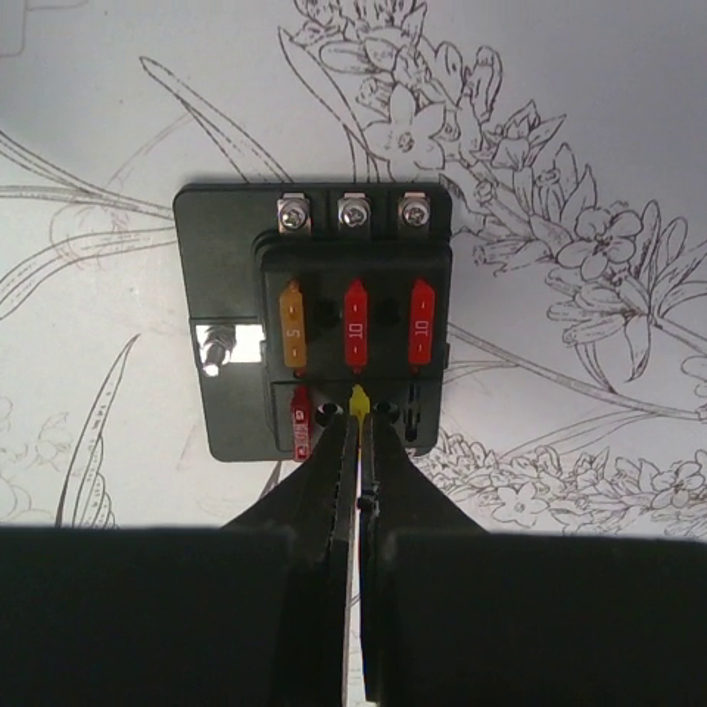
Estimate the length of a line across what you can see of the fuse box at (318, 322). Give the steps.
Real size ≈ 6.9 cm
Opposite edges: (190, 322), (445, 322)
Apparent size = 445 - 190 = 255 px
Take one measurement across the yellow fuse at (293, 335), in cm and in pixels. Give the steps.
Real size ≈ 2.1 cm
Opposite edges: (290, 282), (295, 367)
Apparent size = √((295 - 290)² + (367 - 282)²) = 85 px
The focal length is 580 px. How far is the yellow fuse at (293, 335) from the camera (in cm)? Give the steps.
Distance from the camera = focal length · real size / apparent size = 580 · 2.1 / 85 = 14.3 cm
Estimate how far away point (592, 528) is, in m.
0.214
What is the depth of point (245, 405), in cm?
17.1
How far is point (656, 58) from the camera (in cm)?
13.9
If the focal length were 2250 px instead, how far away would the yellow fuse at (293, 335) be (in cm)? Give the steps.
Distance from the camera = focal length · real size / apparent size = 2250 · 2.1 / 85 = 55.6 cm
